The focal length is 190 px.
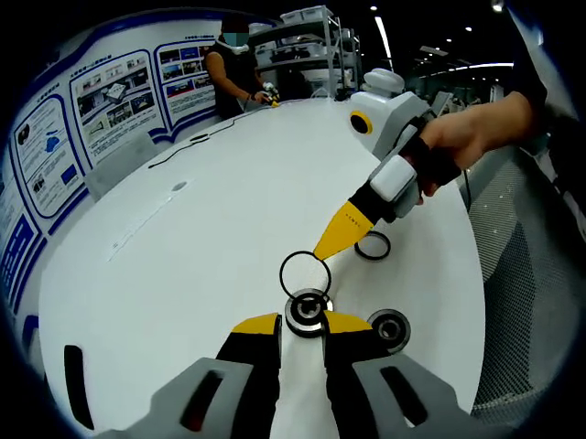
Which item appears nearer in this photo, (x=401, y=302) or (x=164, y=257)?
(x=401, y=302)

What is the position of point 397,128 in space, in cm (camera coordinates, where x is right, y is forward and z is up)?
(9.0, 14.1, 8.5)

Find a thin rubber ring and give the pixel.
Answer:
(281, 270)

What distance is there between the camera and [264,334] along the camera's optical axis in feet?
0.260

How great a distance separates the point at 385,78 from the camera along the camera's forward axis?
13.0 centimetres

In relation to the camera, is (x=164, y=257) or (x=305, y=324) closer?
(x=305, y=324)

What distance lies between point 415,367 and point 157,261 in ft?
1.037

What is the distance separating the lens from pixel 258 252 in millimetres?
232

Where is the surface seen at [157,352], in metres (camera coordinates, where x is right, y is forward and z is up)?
(-0.152, 0.134, -0.140)

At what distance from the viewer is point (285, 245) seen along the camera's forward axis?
0.235 m

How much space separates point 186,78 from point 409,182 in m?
2.576

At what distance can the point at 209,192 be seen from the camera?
360 millimetres

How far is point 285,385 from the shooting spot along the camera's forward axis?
0.118 metres

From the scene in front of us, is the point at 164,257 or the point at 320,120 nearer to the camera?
the point at 164,257

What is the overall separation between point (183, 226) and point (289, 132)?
0.479m

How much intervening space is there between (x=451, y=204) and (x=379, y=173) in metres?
0.248

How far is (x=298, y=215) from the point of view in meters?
0.275

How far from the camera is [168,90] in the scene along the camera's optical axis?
1.390m
